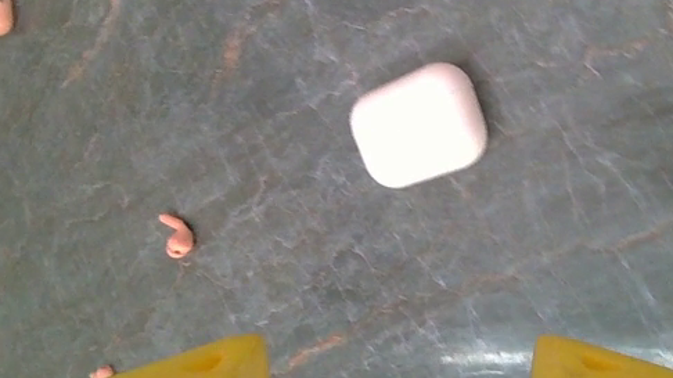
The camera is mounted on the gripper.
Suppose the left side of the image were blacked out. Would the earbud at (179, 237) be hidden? Yes
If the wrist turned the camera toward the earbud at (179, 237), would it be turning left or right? Left
